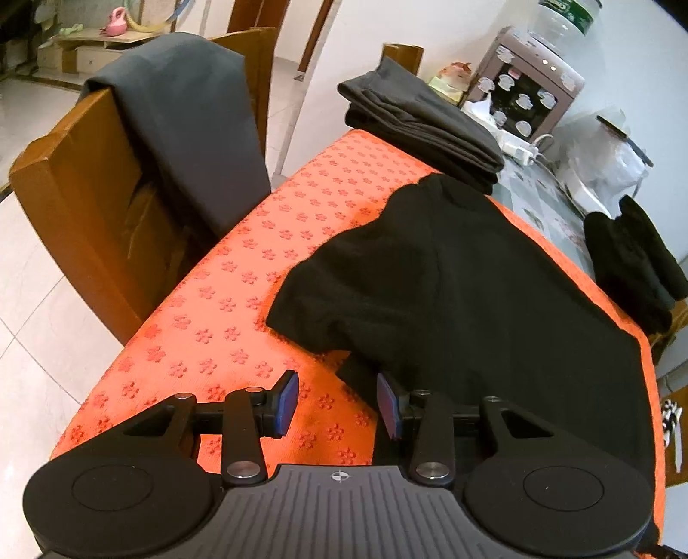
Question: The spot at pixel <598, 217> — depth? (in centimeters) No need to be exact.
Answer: 57

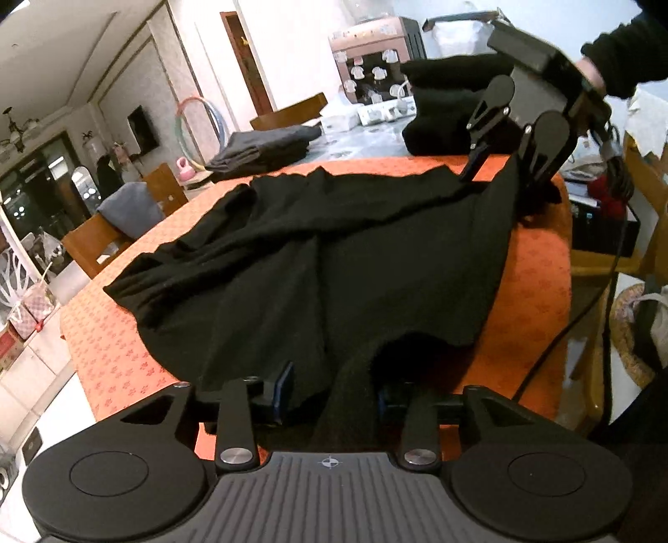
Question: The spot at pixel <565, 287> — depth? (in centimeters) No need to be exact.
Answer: 22

